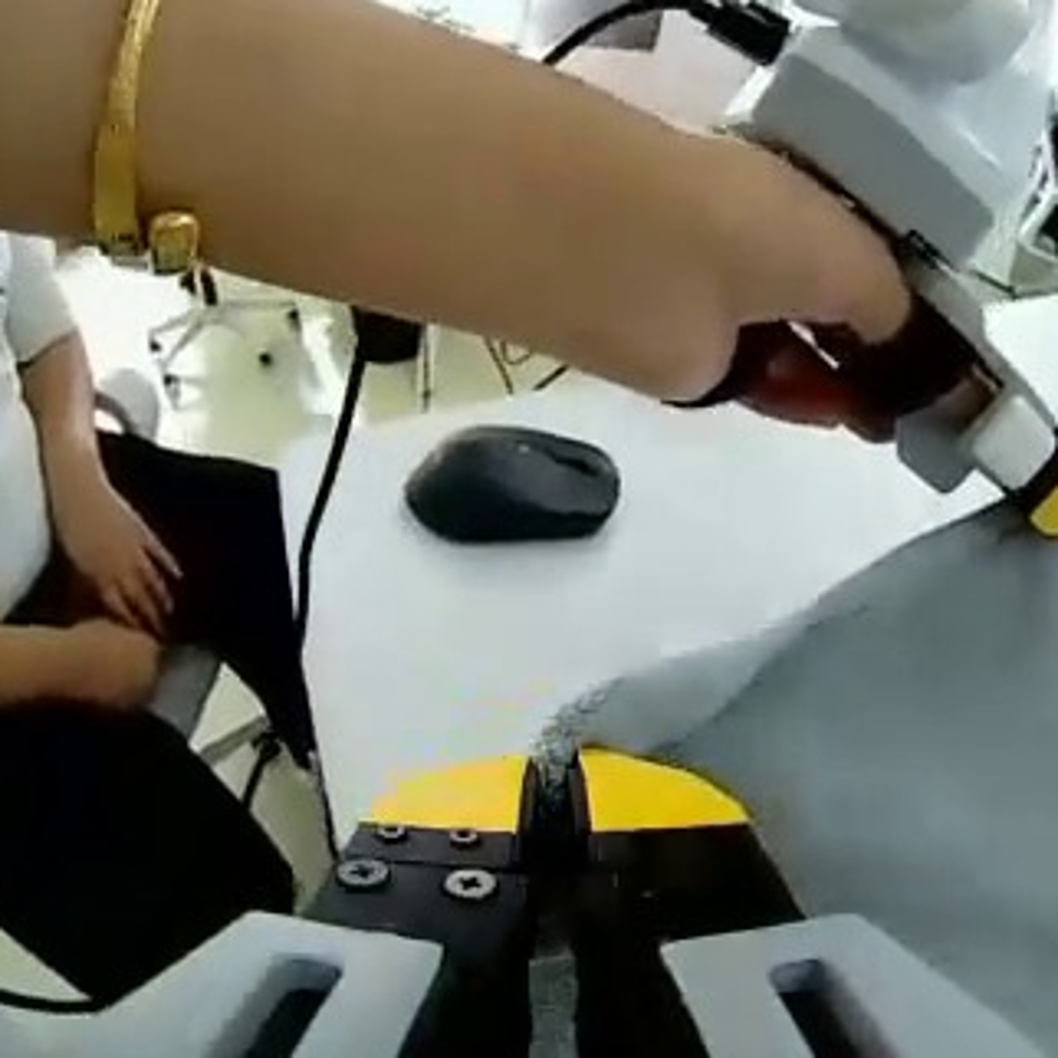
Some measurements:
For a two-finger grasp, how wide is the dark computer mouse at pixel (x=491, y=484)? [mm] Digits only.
54
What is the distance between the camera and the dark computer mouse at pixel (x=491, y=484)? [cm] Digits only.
31.3
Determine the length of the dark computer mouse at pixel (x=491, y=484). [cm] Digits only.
9.9
